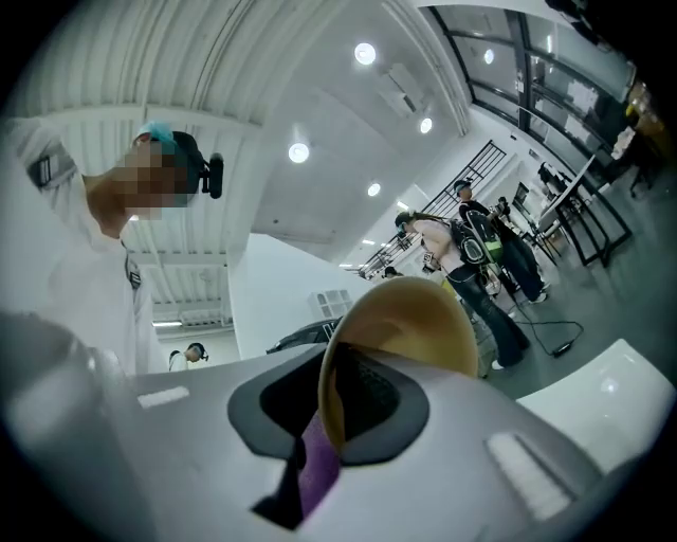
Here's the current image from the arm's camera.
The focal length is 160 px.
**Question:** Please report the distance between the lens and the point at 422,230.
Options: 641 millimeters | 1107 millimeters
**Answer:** 1107 millimeters

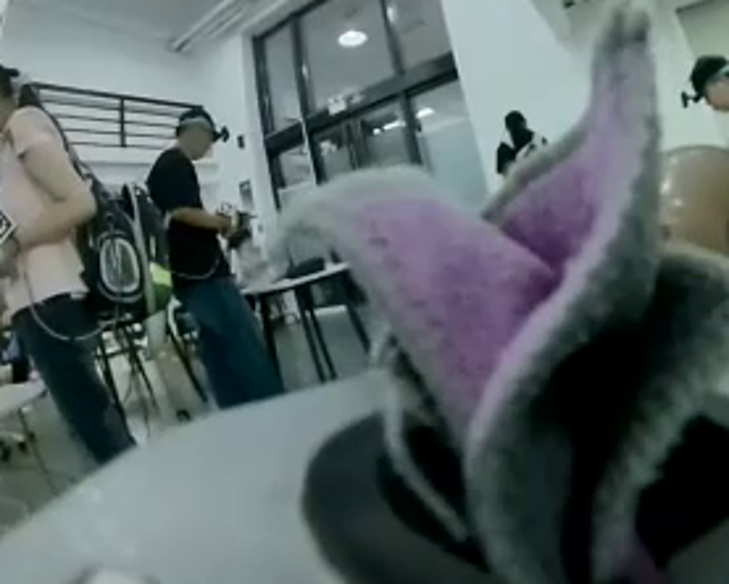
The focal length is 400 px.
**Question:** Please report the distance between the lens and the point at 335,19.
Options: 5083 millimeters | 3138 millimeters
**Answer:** 5083 millimeters

